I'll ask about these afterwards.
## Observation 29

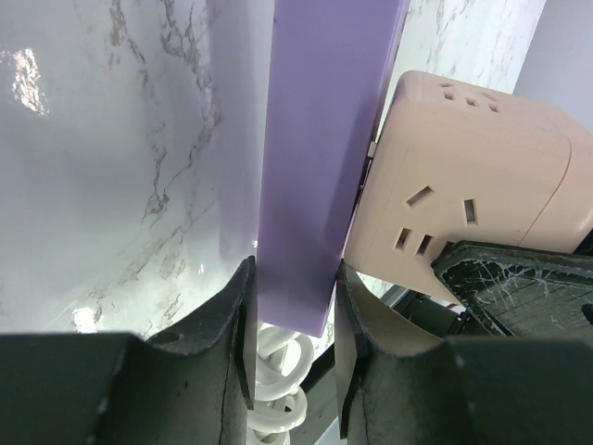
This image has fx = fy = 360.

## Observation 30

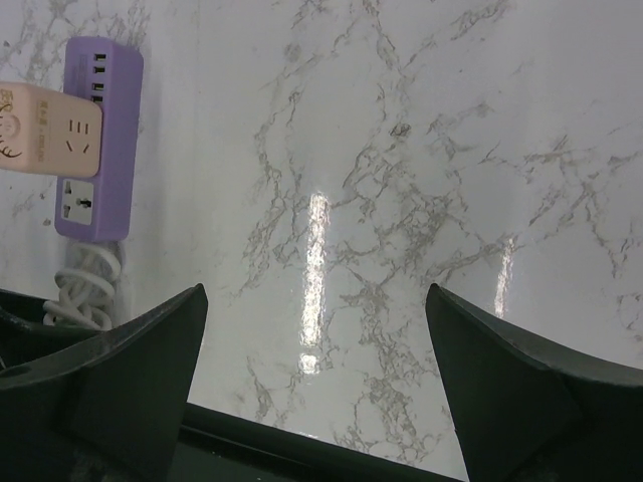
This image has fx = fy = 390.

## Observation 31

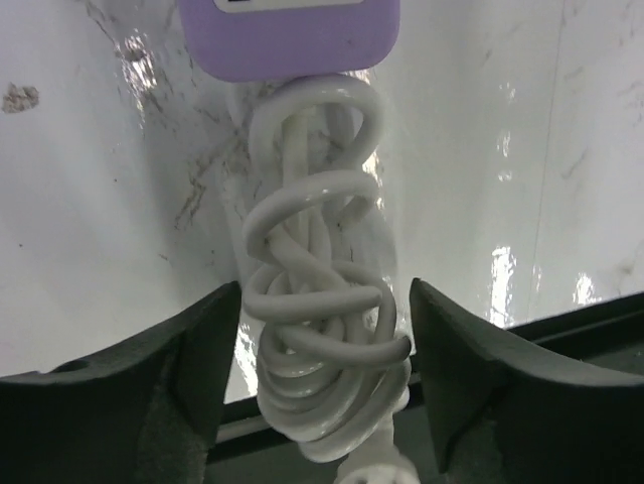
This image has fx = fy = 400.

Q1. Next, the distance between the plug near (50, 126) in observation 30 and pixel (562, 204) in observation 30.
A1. 32.5 cm

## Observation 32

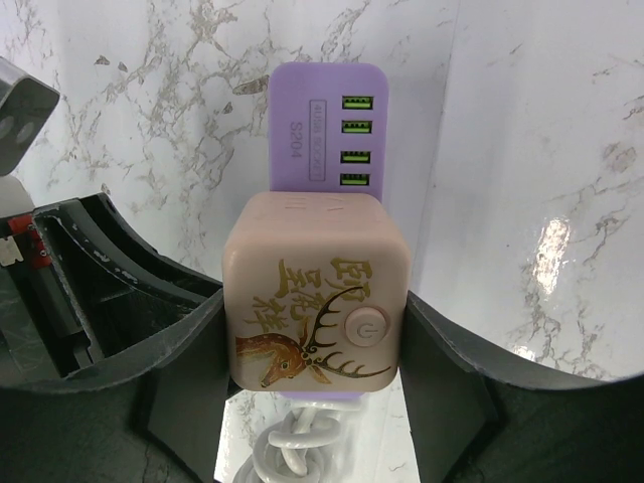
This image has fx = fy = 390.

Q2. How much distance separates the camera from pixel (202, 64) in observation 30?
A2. 30.0 cm

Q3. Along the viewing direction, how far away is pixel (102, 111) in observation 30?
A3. 29.7 cm

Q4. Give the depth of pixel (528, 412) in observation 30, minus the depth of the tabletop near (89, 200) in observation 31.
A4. -4.8 cm

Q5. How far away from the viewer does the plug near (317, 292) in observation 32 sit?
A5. 11.5 cm

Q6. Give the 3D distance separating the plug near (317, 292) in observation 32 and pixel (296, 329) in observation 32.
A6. 1.4 cm

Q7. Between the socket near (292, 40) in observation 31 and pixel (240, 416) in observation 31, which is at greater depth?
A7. pixel (240, 416) in observation 31

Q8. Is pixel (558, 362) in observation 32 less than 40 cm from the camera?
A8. yes

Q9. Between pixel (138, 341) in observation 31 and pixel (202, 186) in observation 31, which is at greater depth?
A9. pixel (202, 186) in observation 31

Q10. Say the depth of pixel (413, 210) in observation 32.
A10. 21.4 cm

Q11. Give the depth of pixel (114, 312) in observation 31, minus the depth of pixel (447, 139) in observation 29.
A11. 6.0 cm

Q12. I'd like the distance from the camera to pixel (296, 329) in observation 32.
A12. 11.9 cm

